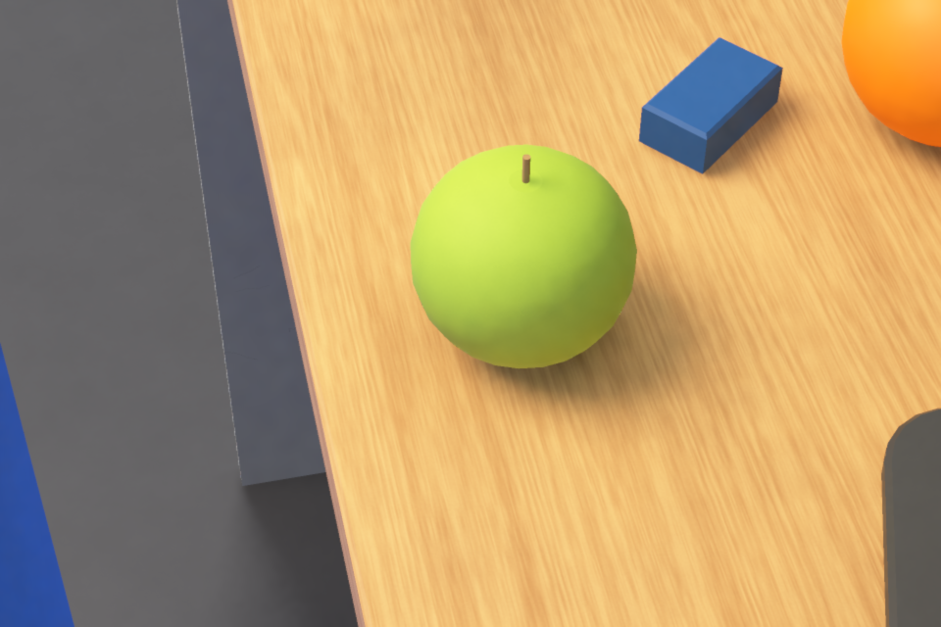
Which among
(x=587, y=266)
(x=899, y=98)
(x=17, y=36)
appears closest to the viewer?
(x=587, y=266)

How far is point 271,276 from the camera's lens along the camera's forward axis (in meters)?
1.491

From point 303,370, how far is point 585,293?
0.987 m

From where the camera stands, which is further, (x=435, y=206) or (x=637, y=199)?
(x=637, y=199)

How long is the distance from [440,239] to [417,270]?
0.018 metres

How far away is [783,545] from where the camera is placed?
0.600m

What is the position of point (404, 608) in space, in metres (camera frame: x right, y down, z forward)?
(-0.020, 0.088, 0.584)

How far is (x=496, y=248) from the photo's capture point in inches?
23.67

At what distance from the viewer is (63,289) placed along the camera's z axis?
5.984 ft

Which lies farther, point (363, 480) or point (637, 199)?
point (637, 199)

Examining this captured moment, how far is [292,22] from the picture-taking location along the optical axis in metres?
0.770

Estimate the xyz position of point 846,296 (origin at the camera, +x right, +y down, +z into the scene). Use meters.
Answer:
(0.129, -0.006, 0.671)

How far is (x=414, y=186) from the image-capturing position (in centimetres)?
70.7

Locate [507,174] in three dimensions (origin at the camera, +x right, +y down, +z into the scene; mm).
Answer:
(12, -44, 613)

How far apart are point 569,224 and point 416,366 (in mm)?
80

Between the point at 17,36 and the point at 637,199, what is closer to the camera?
the point at 637,199

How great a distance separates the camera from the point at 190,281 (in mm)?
1831

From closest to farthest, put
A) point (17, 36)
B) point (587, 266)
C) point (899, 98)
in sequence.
point (587, 266), point (899, 98), point (17, 36)

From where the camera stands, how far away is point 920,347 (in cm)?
65.6

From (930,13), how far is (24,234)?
1.337 meters

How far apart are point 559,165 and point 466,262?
1.78 inches

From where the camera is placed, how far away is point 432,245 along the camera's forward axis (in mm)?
614

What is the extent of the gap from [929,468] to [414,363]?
0.170 m
